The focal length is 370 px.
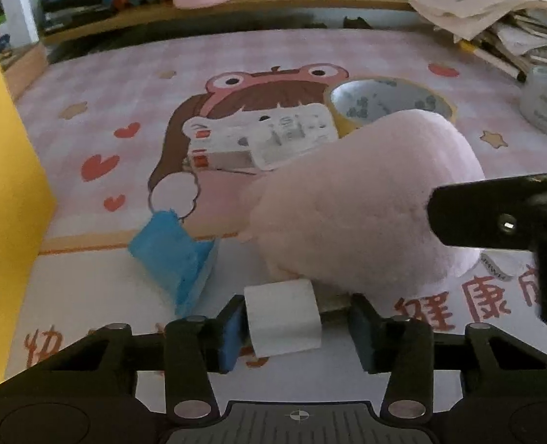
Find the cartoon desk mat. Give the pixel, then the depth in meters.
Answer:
(104, 112), 0.318 meters

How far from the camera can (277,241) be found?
0.15 metres

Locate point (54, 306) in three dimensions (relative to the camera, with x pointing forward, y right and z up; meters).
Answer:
(0.176, -0.124, -0.048)

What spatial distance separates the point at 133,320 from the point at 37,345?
6.0 cm

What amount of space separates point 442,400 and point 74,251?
21.5 cm

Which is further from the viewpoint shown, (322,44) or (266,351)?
(322,44)

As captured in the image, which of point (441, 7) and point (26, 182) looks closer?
point (26, 182)

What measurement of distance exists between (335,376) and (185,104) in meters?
0.26

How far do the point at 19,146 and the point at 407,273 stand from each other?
0.738ft

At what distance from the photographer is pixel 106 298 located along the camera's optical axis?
0.590 feet

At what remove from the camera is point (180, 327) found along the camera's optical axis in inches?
3.74

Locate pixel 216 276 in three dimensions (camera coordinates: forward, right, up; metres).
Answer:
(0.187, -0.030, -0.028)

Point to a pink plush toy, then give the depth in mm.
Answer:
[368, 200], 122 mm

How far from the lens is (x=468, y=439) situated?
47 millimetres

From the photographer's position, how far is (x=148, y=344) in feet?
0.30

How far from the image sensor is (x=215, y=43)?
42.5cm

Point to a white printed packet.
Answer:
[261, 141]

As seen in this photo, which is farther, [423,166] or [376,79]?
[376,79]

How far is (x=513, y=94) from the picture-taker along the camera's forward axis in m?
0.32

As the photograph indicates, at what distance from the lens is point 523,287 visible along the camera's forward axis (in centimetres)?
16.7

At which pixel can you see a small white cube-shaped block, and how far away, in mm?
[283, 325], 127 mm
